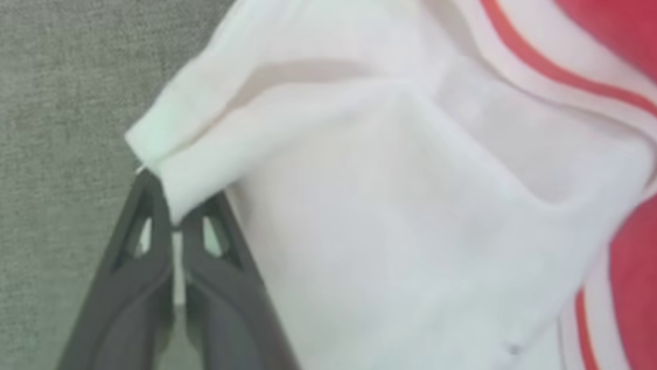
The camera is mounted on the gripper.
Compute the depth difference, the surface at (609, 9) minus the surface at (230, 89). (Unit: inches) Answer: 1.4 in farther.
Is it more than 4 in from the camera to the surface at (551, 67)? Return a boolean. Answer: True
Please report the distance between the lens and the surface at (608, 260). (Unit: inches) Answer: Somewhere near 5.7 in.
